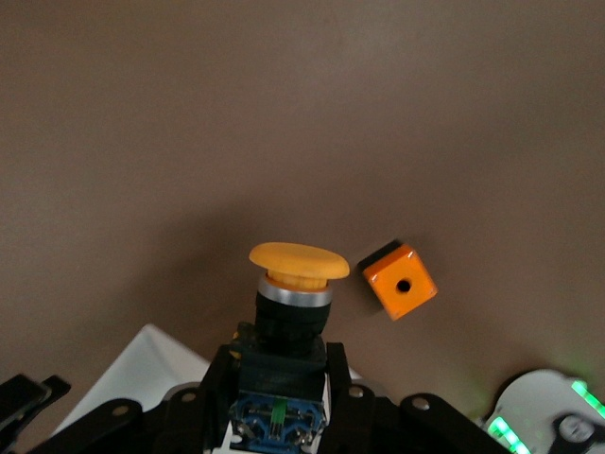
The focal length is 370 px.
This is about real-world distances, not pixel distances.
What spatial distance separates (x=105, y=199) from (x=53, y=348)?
0.24m

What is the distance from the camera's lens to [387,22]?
0.47 m

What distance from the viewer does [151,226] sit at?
50.8 cm

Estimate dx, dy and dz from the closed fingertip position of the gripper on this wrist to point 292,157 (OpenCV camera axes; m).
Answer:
(-0.006, -0.158, 0.342)

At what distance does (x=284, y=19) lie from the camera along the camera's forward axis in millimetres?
461

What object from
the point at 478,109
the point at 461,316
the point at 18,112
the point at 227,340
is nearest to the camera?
the point at 18,112

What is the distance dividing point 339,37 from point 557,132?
0.35 metres

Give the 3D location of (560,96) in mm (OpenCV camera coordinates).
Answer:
(370, -190, 524)

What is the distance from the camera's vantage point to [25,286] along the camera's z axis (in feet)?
1.67

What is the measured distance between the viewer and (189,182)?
1.636ft

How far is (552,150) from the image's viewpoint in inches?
21.43

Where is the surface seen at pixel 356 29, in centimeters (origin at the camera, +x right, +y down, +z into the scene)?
(6.8, -25.8, 47.3)

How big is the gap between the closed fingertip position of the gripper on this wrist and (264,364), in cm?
3.1

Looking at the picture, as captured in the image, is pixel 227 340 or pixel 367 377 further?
pixel 367 377

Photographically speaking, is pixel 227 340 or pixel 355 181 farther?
pixel 227 340

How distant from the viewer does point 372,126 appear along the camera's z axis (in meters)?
0.51

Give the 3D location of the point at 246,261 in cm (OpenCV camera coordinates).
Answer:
(-8.6, 4.8, 53.6)

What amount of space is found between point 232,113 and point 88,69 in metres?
0.18

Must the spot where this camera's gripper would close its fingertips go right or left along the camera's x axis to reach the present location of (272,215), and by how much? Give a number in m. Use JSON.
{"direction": "left", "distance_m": 0.035}

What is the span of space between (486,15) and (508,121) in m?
0.15

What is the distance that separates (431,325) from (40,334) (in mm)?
598

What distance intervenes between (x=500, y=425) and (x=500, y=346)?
0.438ft

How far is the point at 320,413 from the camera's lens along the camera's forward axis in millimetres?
133

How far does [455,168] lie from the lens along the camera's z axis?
0.54m

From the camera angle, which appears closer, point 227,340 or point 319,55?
point 319,55

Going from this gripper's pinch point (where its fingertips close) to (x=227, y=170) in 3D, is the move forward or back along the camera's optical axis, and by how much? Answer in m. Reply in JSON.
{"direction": "forward", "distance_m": 0.337}

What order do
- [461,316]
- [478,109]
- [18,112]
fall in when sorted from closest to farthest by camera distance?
[18,112] → [478,109] → [461,316]
